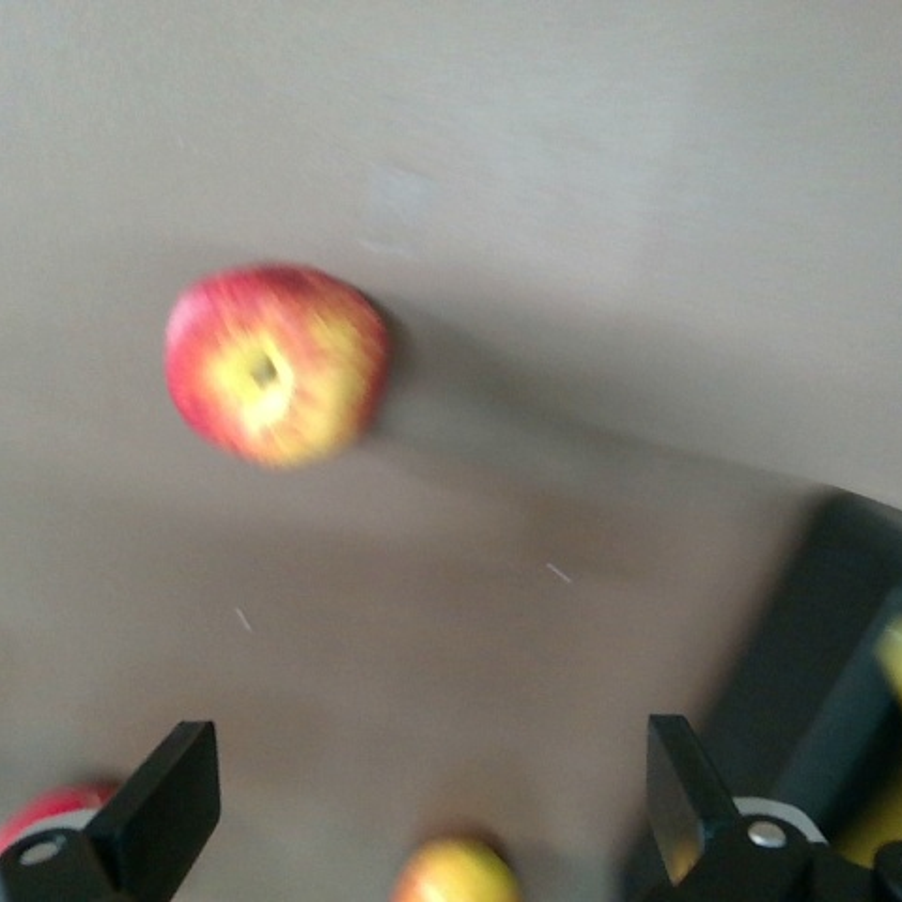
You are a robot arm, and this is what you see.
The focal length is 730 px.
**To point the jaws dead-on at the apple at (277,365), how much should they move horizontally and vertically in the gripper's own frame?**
To line the gripper up with the apple at (277,365) in its own frame, it should move 2.2 in left and 3.4 in up.

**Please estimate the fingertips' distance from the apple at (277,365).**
The separation between the fingertips and the apple at (277,365) measures 5.0 in.

